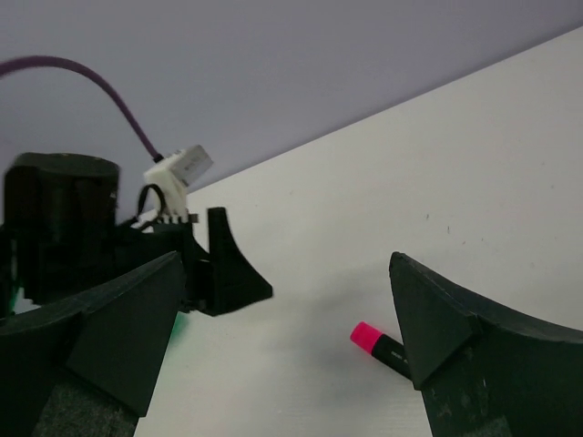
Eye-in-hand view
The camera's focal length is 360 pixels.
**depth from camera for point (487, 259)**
39.0 cm

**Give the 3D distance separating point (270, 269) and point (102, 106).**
52.7 cm

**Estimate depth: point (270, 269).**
56.8 cm

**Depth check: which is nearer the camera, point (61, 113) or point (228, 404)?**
point (228, 404)

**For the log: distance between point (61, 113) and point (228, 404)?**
71.7 cm

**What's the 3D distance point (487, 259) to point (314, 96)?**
44.8 cm

